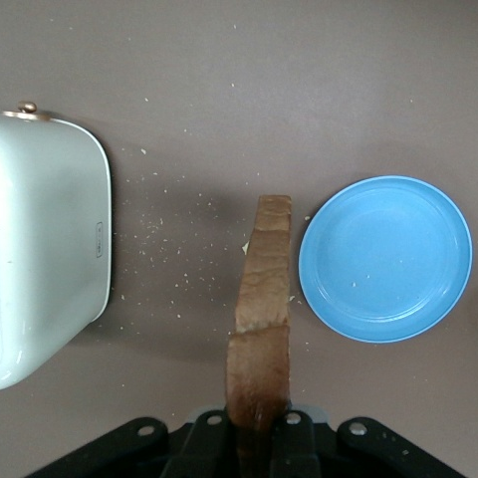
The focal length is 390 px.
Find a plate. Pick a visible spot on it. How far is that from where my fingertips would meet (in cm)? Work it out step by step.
Where the fingertips would meet: at (262, 389), depth ≈ 16.4 cm
Plate: at (386, 249), depth ≈ 44.9 cm
Forward = object depth − fingertip depth = 44.9 − 16.4 = 28.5 cm
Right of the fingertips ≈ 12.6 cm
Down from the fingertips ≈ -5.5 cm
Straight-line distance = √(forward² + right² + down²) = √(28.5² + 12.6² + (-5.5)²) = 31.6 cm
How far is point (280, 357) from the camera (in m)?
0.12
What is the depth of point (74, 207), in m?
0.34
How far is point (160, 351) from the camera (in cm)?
48.2
